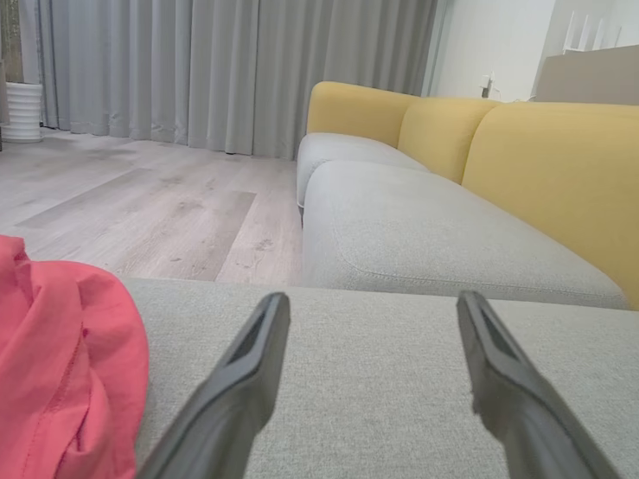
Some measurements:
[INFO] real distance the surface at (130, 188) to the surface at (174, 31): 1.78 m
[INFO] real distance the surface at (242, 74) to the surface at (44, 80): 1.47 m
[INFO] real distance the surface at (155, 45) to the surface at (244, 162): 1.15 m
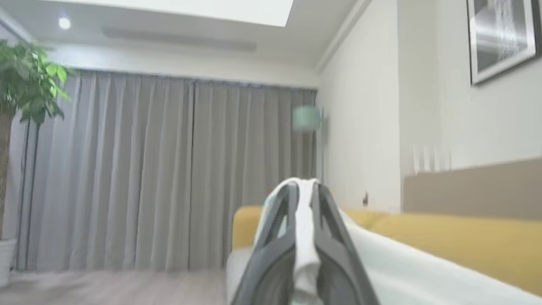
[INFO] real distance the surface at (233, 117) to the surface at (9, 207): 2.27 m
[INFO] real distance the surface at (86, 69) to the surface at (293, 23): 2.15 m
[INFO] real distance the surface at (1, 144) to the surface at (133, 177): 1.10 m
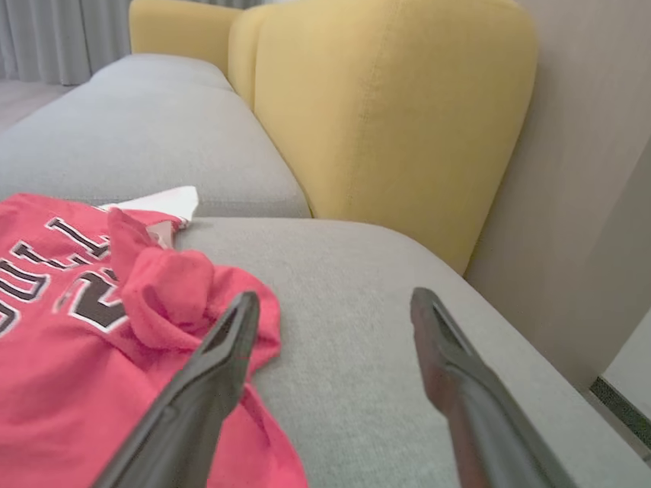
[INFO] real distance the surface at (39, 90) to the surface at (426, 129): 3.18 m
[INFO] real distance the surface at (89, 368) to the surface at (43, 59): 3.69 m
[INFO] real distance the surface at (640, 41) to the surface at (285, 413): 0.61 m
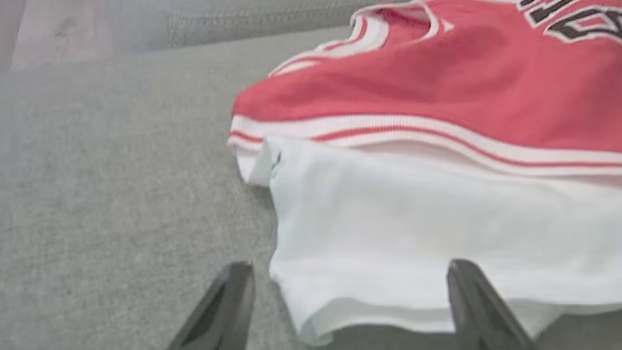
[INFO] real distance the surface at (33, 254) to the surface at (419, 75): 0.15 m
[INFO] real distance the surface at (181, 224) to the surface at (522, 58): 0.16 m
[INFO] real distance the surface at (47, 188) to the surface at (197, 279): 0.07 m
